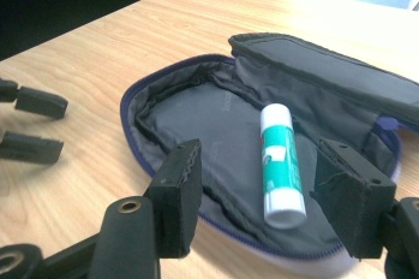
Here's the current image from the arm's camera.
**Question:** Would the glue stick near column 280, row 169 make it through a 60 millimetres-wide passage? (Y/N)
**Answer:** Y

**Question:** Kindly provide the distance between the glue stick near column 280, row 169 and the pouch near column 193, row 114.
**Answer:** 111 millimetres

**Question:** What depth does the camera see the pouch near column 193, row 114 at?
**Answer:** 246 millimetres

